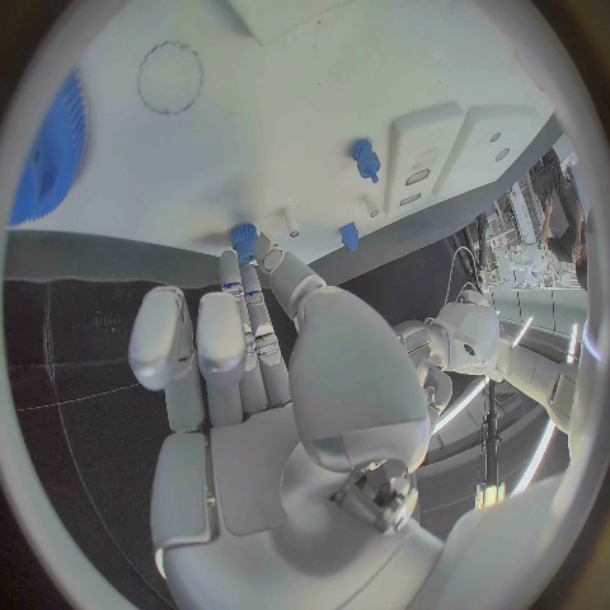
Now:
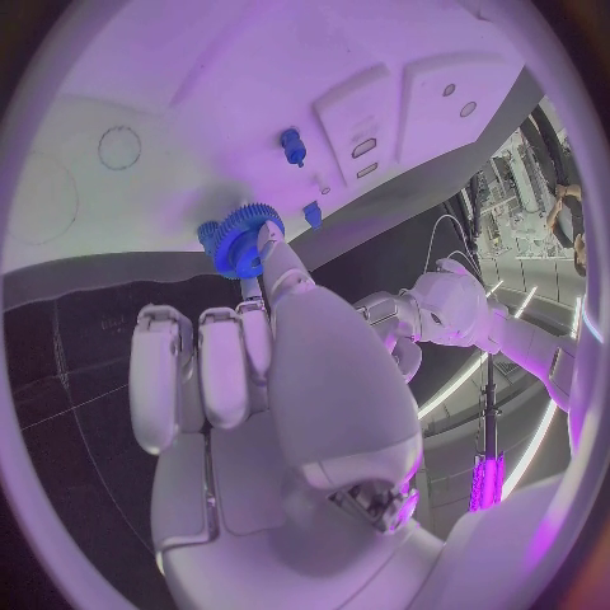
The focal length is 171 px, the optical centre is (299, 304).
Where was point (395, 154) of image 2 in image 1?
[434, 187]
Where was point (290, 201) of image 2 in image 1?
[332, 218]
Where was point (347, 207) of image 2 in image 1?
[376, 233]
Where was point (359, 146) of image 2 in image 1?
[414, 175]
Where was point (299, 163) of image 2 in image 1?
[373, 177]
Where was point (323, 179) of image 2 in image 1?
[373, 201]
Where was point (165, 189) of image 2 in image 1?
[210, 170]
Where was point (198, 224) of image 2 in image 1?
[234, 224]
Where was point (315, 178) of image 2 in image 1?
[364, 199]
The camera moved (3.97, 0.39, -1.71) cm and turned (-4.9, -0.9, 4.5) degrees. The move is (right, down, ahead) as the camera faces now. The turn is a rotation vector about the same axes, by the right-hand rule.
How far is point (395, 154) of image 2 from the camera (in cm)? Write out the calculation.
Same point in image 1: (434, 187)
Lens distortion: too large to triangulate
Depth by eye ≈ 13.8 cm
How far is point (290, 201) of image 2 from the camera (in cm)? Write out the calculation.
Same point in image 1: (332, 218)
Lens distortion: too large to triangulate
Depth by eye ≈ 17.5 cm
